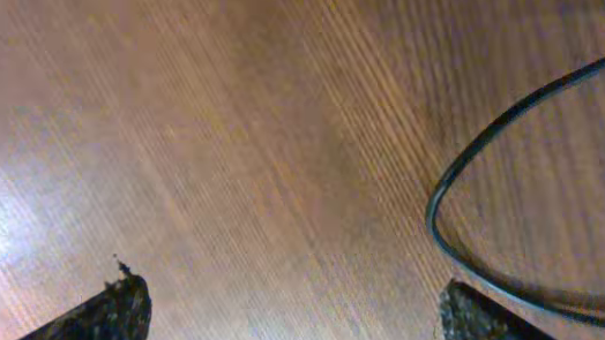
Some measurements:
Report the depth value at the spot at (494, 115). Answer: 12.5 cm
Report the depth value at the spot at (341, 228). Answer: 14.0 cm
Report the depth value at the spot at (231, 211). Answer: 14.5 cm
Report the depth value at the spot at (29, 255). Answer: 16.3 cm
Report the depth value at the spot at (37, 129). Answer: 15.3 cm
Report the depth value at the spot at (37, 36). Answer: 14.7 cm
